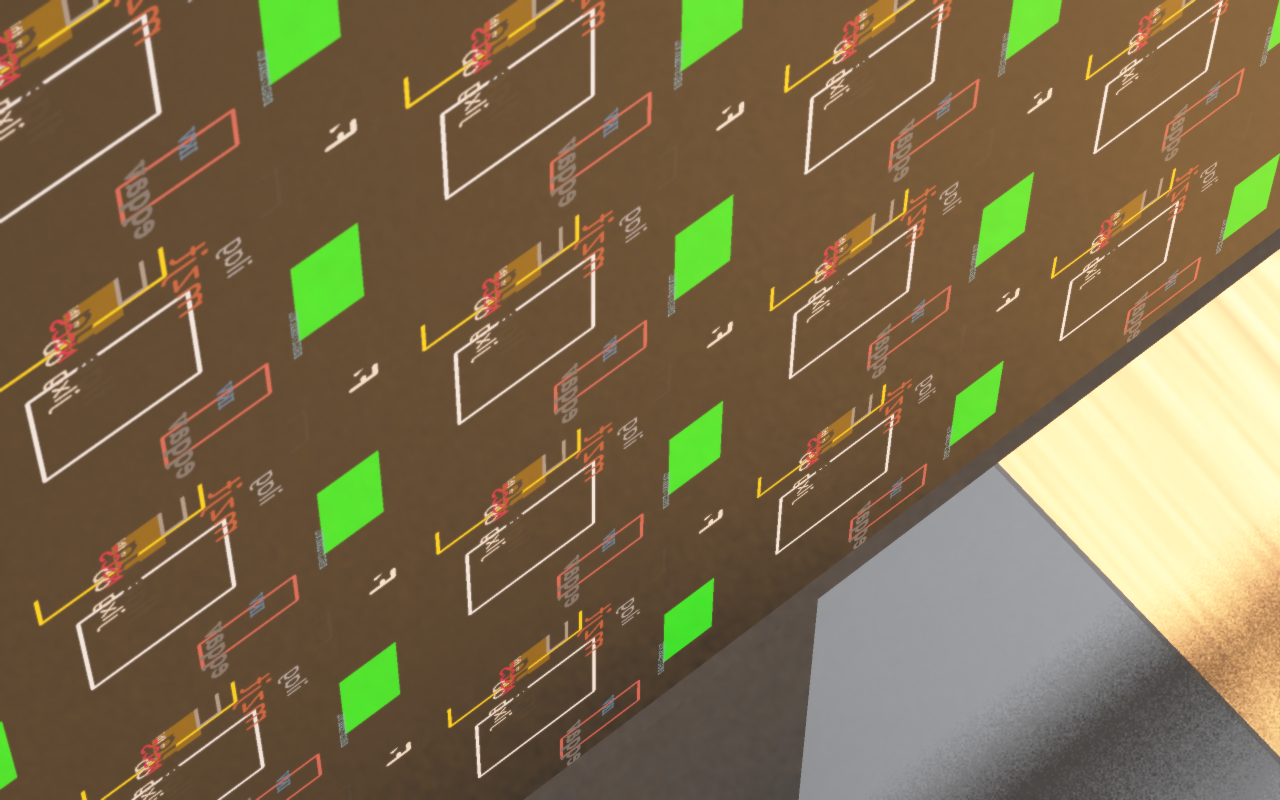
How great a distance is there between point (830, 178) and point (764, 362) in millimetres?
44

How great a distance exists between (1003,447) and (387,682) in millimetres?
157

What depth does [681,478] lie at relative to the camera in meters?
0.725

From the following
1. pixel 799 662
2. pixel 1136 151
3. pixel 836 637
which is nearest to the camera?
pixel 1136 151

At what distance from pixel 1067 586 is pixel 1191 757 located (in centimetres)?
4.3

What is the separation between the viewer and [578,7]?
583mm

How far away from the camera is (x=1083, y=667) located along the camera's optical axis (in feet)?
3.122

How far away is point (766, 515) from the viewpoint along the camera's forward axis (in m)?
0.763

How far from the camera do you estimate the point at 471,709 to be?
737mm

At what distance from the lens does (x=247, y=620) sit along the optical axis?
0.652 m

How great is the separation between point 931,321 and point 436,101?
0.189 m

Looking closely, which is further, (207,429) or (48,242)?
(207,429)

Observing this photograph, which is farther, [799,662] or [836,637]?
[836,637]

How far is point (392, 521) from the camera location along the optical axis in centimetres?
66.1

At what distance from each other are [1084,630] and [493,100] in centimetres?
39.3

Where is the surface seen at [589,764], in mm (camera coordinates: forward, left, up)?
(796, 8, -60)

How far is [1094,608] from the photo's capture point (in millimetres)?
957

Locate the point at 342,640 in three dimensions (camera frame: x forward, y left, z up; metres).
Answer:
(0.681, 0.042, -0.034)

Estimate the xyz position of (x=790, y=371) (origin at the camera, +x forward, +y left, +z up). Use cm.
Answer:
(72.3, -2.3, 0.4)

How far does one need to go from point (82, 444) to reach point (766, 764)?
33.6 centimetres

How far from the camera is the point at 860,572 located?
0.961 metres

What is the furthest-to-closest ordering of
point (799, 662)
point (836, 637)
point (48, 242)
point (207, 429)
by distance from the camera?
point (836, 637)
point (799, 662)
point (207, 429)
point (48, 242)

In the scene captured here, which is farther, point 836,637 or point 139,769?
point 836,637
